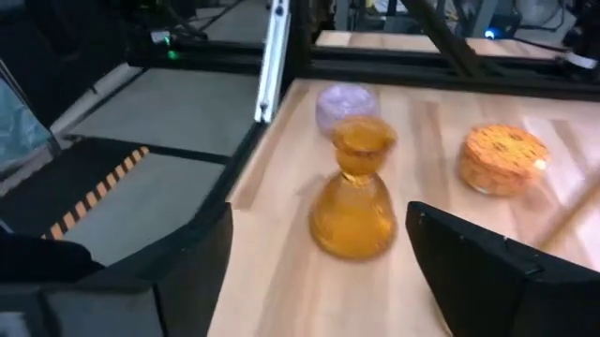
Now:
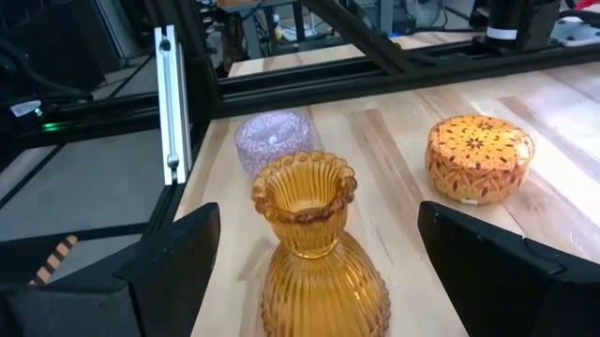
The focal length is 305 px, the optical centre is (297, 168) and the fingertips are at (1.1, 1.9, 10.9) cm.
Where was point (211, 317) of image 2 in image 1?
[275, 211]
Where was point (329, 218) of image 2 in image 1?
[373, 159]
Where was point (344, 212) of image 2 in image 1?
[383, 160]
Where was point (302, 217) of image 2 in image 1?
[359, 152]
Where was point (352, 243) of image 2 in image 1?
[383, 188]
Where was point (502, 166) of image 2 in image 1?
[516, 170]
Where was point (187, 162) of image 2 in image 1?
[274, 107]
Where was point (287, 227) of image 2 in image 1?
[346, 157]
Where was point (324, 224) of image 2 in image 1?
[369, 160]
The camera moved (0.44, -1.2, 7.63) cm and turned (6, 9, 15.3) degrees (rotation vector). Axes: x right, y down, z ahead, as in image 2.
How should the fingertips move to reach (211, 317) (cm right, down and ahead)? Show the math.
In image 1: (275, 211)
Lens distortion: small
Without the rotation = (275, 211) rotated by (-6, -9, -15.3) degrees = (243, 256)
Shift in y = 256 - 317 = -61 px
Pixels from centre = 256 - 168 = 88 px
Depth = (focal length * move down - pixels from centre * move ahead) / shift = (305 * (-1.2) - 88 * 7.63) / (-61) = (-366 - 671.44) / (-61) = -1037.44 / (-61) = 17.0 cm
Right of the camera = (x - centre x) * depth / focal length = (211 - 297) * 17.0 / 305 = -4.8 cm
Down from the camera = (y - centre y) * depth / focal length = (317 - 168) * 17.0 / 305 = 8.3 cm
From the fingertips = (right, down, depth) - fingertips = (-4.8, 8.3, 17.0) - (1.1, 1.9, 10.9) = (-5.9, 6.4, 6.1) cm
Would the fingertips close on that exact spot? no
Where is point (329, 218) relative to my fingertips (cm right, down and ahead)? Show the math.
In image 1: (373, 159)
Lens distortion: small
Without the rotation = (373, 159) rotated by (-6, -9, -15.3) degrees = (323, 178)
Shift in y = 178 - 218 = -40 px
Pixels from centre = 178 - 168 = 10 px
Depth = (focal length * move down - pixels from centre * move ahead) / shift = (305 * (-1.2) - 10 * 7.63) / (-40) = (-366 - 76.3) / (-40) = -442.3 / (-40) = 11.1 cm
Right of the camera = (x - centre x) * depth / focal length = (329 - 297) * 11.1 / 305 = 1.2 cm
Down from the camera = (y - centre y) * depth / focal length = (218 - 168) * 11.1 / 305 = 1.8 cm
From the fingertips = (right, down, depth) - fingertips = (1.2, 1.8, 11.1) - (1.1, 1.9, 10.9) = (0.1, -0.1, 0.2) cm
Would the fingertips close on that exact spot? yes
